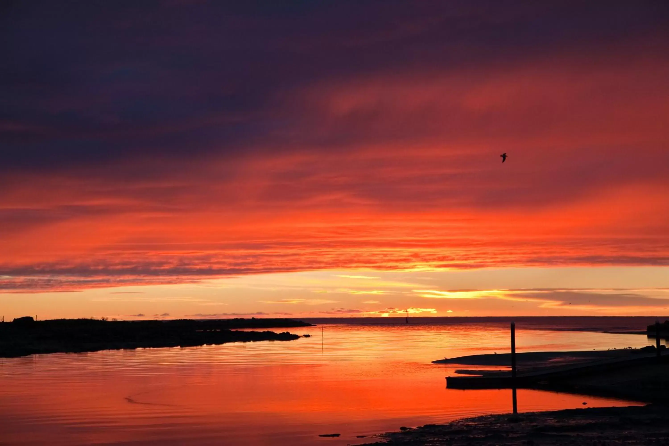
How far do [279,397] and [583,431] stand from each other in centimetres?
1716

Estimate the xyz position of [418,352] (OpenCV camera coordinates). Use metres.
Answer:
(9.04, 14.02, 72.31)

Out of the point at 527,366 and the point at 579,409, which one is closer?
the point at 579,409

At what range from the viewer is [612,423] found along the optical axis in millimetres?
24844

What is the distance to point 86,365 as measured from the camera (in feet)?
182

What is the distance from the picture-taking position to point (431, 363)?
56750mm

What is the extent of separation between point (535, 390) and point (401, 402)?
926 centimetres

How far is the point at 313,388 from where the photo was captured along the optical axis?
3994 centimetres

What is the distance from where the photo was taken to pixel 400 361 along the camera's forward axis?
59.4 meters

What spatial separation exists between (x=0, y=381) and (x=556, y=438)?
35.8m

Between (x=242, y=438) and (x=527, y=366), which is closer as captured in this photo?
(x=242, y=438)

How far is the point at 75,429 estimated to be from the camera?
26.5m

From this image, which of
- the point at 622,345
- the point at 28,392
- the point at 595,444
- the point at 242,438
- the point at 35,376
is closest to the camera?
the point at 595,444

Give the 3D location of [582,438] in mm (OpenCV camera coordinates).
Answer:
(8185, 7120, 22016)

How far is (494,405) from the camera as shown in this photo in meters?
32.4

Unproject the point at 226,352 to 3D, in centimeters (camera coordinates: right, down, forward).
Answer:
(-1218, 1451, 7512)

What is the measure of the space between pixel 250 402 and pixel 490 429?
14196 mm

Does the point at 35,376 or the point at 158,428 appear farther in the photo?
the point at 35,376

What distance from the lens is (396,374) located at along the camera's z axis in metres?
47.9

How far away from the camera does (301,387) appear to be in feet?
133

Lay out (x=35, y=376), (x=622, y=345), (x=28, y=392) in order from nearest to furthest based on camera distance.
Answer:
(x=28, y=392)
(x=35, y=376)
(x=622, y=345)

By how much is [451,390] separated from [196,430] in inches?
671

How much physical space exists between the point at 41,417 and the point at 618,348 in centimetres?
5810
